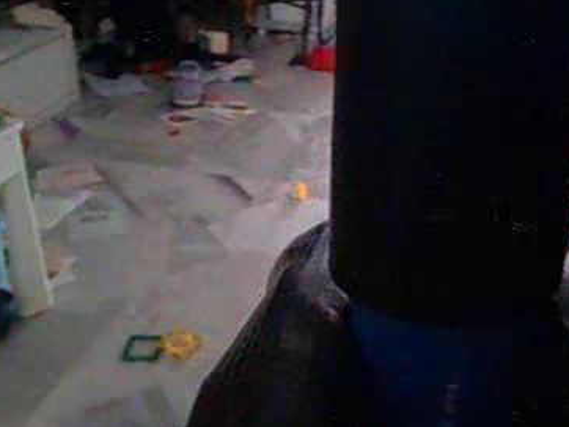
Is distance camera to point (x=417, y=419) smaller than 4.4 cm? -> No
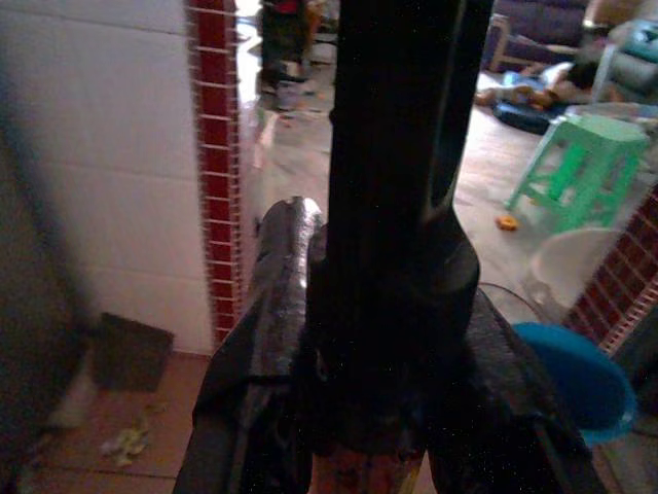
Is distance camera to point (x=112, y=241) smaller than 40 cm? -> No
